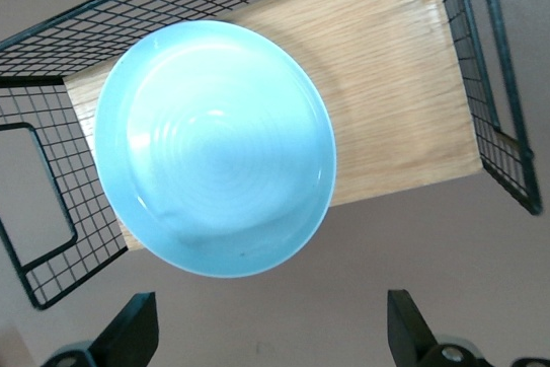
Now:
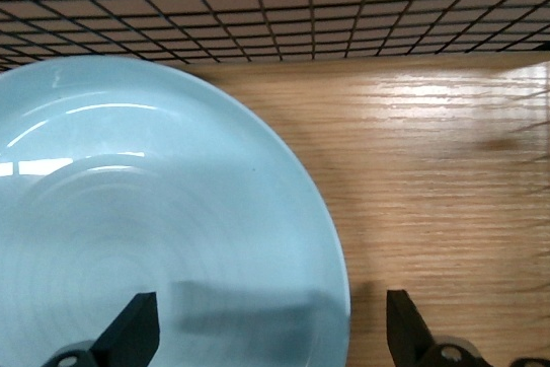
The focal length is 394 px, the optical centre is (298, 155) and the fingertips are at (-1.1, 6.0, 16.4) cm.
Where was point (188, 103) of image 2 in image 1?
[226, 38]
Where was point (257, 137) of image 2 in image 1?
[265, 47]
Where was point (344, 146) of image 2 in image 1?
[313, 36]
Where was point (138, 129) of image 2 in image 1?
[202, 59]
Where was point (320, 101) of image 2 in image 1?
[293, 14]
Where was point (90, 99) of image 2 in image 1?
[176, 50]
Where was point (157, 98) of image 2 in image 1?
[205, 39]
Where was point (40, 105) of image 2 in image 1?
[151, 60]
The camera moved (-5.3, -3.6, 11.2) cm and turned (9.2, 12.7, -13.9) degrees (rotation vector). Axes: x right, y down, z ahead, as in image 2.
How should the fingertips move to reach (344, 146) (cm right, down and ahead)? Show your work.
Same point in image 1: (313, 36)
Lens distortion: small
Without the rotation = (313, 36) rotated by (-9.2, -12.7, 13.9) degrees = (247, 98)
Parallax in x = 247 − 344 = -97 px
Pixels from centre = 247 − 298 = -51 px
Depth = (focal length × move right − pixels from centre × move ahead) ÷ parallax = (394 × (-5.3) − (-51) × 11.2) ÷ (-97) = (-2088.2 − (-571.2)) ÷ (-97) = -1517 ÷ (-97) = 15.6 cm
Right of the camera = (x − centre x) × depth ÷ focal length = (344 − 298) × 15.6 ÷ 394 = 1.8 cm
Down from the camera = (y − centre y) × depth ÷ focal length = (146 − 155) × 15.6 ÷ 394 = -0.4 cm
Offset = (right, down, depth) − fingertips = (1.8, -0.4, 15.6) − (-1.1, 6.0, 16.4) = (2.9, -6.4, -0.8) cm
Would closing now pinch that exact spot? no
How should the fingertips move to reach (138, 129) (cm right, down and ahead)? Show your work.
Same point in image 1: (202, 59)
Lens distortion: small
Without the rotation = (202, 59) rotated by (-9.2, -12.7, 13.9) degrees = (128, 87)
Parallax in y = 87 − 129 = -42 px
Pixels from centre = 87 − 155 = -68 px
Depth = (focal length × move down − pixels from centre × move ahead) ÷ parallax = (394 × (-3.6) − (-68) × 11.2) ÷ (-42) = (-1418.4 − (-761.6)) ÷ (-42) = -656.8 ÷ (-42) = 15.6 cm
Right of the camera = (x − centre x) × depth ÷ focal length = (138 − 298) × 15.6 ÷ 394 = -6.3 cm
Down from the camera = (y − centre y) × depth ÷ focal length = (129 − 155) × 15.6 ÷ 394 = -1.0 cm
Offset = (right, down, depth) − fingertips = (-6.3, -1.0, 15.6) − (-1.1, 6.0, 16.4) = (-5.2, -7.0, -0.8) cm
Would closing now pinch that exact spot? no
